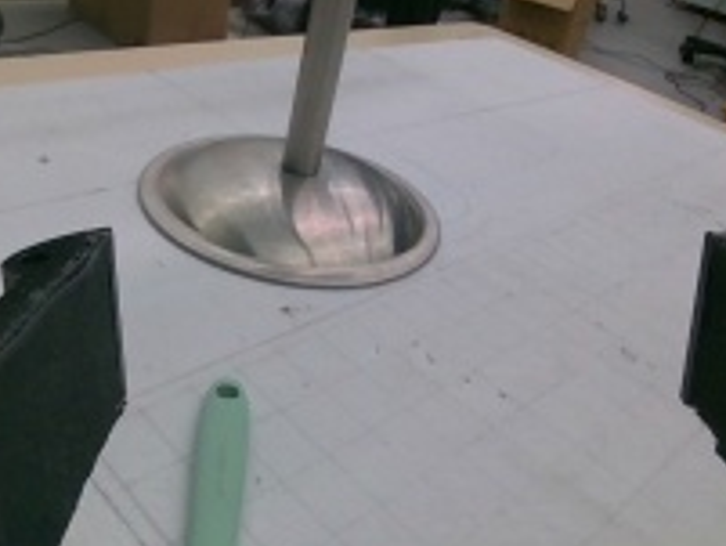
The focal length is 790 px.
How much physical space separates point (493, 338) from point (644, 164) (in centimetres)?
27.5

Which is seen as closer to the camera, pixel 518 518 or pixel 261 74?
pixel 518 518

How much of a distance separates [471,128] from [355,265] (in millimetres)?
221

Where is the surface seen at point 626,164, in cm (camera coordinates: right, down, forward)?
(17.8, -7.4, 53.7)

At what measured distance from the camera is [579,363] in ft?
1.074

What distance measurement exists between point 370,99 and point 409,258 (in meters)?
0.213

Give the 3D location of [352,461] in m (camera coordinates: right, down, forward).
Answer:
(-0.004, 0.060, 0.255)

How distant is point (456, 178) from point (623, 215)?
0.100m

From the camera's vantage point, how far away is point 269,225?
0.355 m

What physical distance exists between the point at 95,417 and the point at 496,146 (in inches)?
17.83

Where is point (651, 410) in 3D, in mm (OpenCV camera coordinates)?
(112, 53, 311)

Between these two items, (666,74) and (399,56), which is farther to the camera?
(666,74)

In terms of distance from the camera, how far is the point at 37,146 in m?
0.386

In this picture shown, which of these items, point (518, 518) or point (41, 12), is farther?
point (41, 12)

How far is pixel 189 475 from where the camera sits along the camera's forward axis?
0.235m

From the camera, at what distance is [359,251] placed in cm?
35.7

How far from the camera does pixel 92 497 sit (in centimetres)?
22.1

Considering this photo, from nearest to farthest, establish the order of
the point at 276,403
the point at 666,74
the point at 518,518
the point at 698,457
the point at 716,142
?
the point at 518,518
the point at 276,403
the point at 698,457
the point at 716,142
the point at 666,74

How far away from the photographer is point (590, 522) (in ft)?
0.837

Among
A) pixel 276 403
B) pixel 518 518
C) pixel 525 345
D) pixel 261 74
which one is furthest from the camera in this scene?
pixel 261 74

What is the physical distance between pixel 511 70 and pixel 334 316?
43.6 centimetres

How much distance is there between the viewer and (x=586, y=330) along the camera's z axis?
13.76 inches

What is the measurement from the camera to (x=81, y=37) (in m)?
2.359
